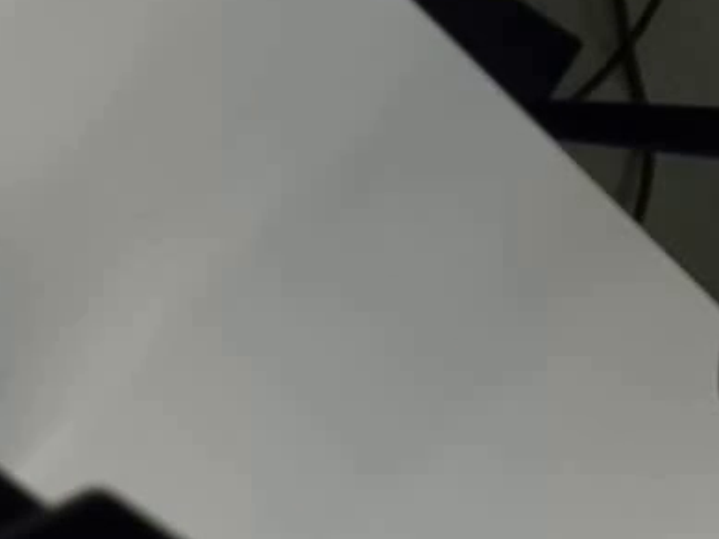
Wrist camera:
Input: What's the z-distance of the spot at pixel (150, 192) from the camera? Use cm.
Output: 39.4cm.
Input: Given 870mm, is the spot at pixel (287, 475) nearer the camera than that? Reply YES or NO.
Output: YES.
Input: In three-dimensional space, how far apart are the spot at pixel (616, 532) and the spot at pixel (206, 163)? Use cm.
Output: 17.4cm.
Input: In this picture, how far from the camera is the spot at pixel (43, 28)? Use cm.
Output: 37.8cm.
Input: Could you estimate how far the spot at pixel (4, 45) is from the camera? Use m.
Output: 0.376m.
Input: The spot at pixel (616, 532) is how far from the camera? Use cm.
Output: 45.2cm.
